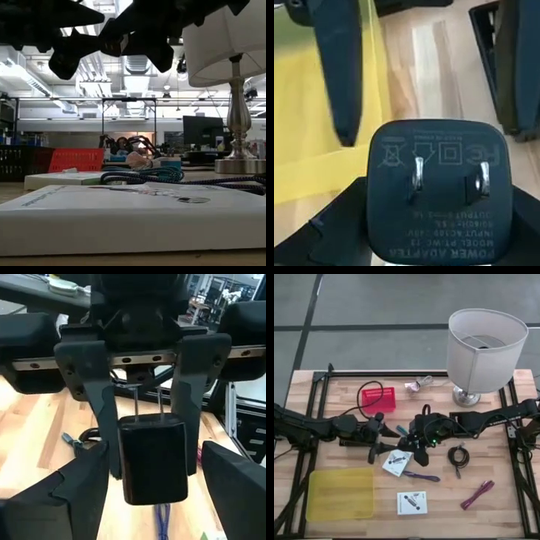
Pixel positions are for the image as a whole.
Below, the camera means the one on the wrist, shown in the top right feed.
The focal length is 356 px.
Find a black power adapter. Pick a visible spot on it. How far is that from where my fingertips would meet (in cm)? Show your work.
Where the fingertips would meet: pixel (434, 195), depth ≈ 10.9 cm
Black power adapter: pixel (433, 197), depth ≈ 7.7 cm
Ahead = object depth - fingertip depth = 7.7 - 10.9 = -3.2 cm
Right of the fingertips ≈ -0.3 cm
Down from the fingertips ≈ -0.5 cm
Straight-line distance = sqrt(ahead^2 + right^2 + down^2) = sqrt((-3.2)^2 + (-0.3)^2 + (-0.5)^2) = 3.3 cm
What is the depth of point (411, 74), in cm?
40.9
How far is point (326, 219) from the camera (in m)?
0.076
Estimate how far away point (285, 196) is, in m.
0.344
